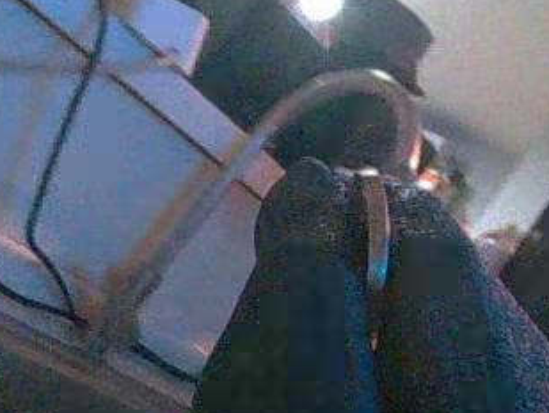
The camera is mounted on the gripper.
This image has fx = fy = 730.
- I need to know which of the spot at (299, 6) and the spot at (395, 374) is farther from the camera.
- The spot at (299, 6).
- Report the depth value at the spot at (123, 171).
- Approximately 60.7 cm.
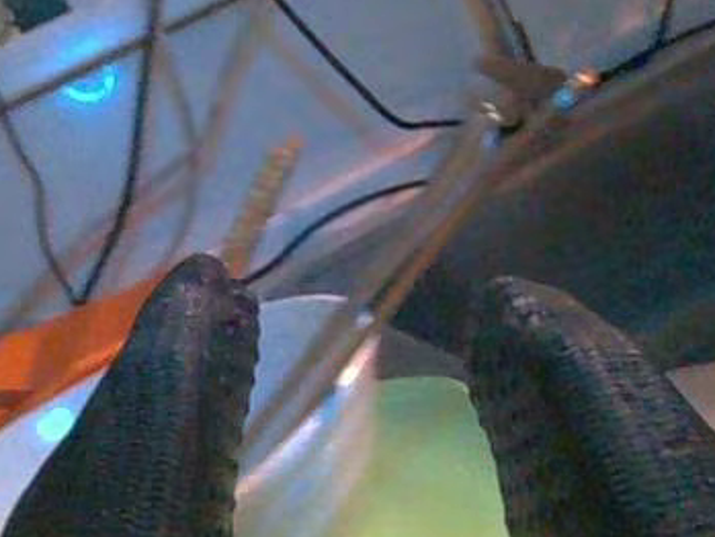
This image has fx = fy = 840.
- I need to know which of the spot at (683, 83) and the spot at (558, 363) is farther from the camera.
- The spot at (683, 83).
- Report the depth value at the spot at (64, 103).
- Approximately 54.9 cm.
